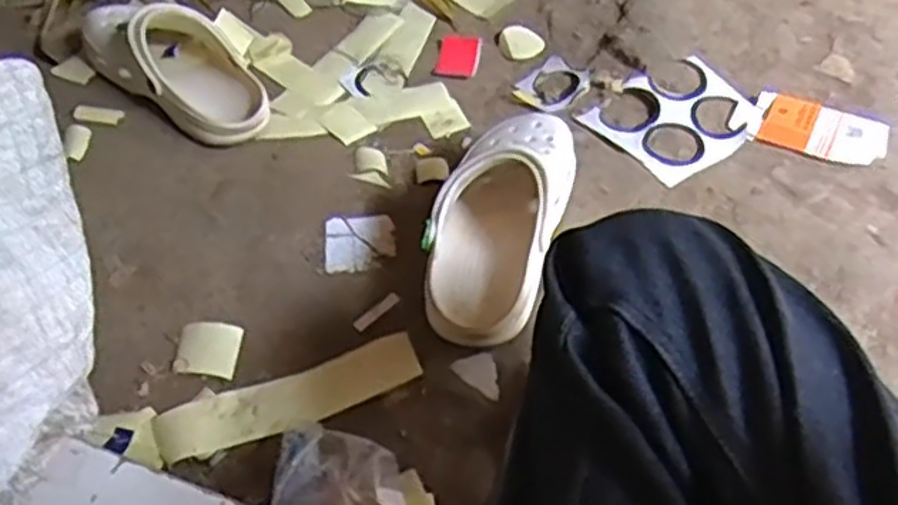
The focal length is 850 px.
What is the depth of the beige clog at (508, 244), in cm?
69.3
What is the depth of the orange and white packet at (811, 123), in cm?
80.1
